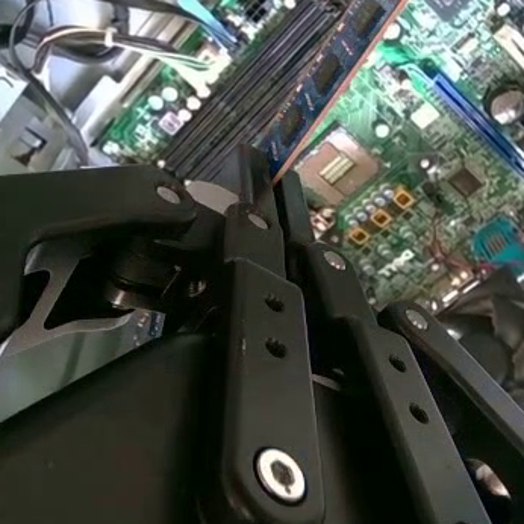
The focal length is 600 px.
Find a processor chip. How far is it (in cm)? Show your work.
Position in the image: (338, 165)
Opposite edges: (314, 192), (360, 146)
Span in pixels = sqrt((360 - 314)^2 + (192 - 146)^2) = 65 px
Actual span: about 4.0 cm
Distance from the camera = focal length * actual span / span in pixels = 600 * 4.0 / 65 = 36.9 cm
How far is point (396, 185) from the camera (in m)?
0.372
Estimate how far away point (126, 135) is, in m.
0.355
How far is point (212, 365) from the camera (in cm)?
8.2
